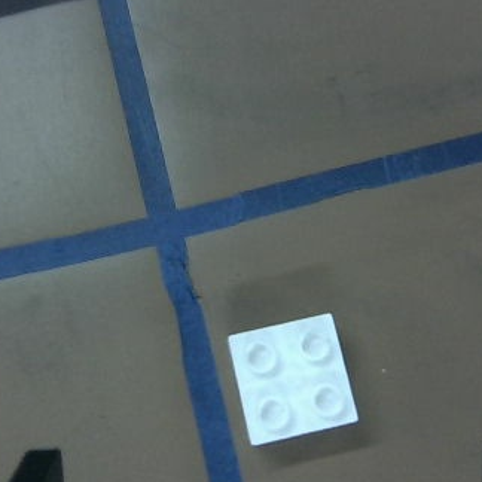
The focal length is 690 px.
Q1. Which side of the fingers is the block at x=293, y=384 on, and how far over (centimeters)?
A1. right 1.0 cm

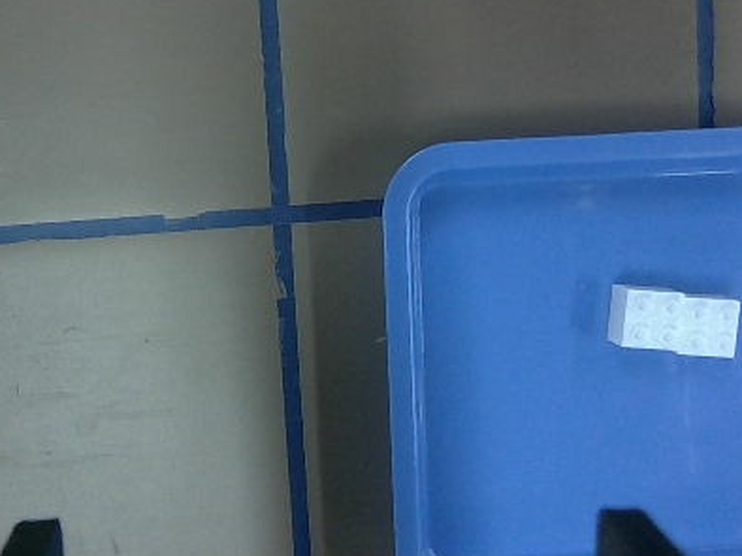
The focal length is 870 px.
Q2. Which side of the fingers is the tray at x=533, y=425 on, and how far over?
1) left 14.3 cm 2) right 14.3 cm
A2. 2

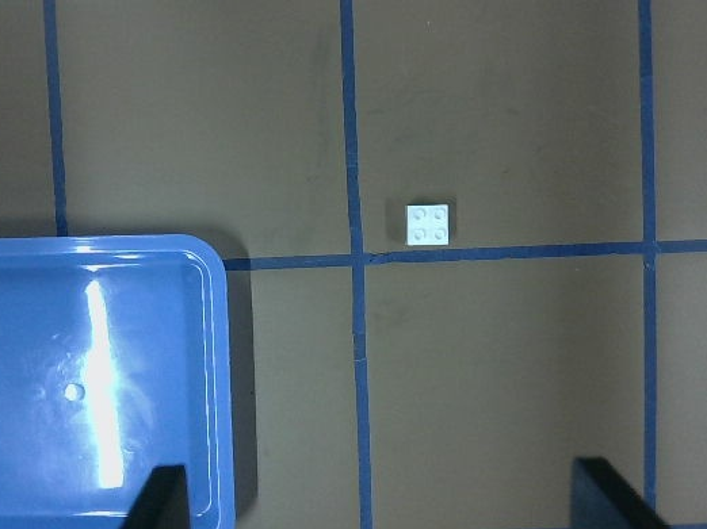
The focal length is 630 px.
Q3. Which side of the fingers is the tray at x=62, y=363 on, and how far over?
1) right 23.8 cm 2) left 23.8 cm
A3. 2

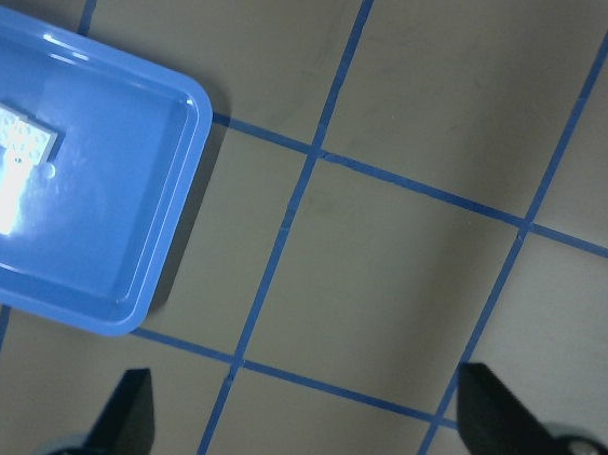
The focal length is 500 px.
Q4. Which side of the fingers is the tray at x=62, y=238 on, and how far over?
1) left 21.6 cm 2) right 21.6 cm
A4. 1

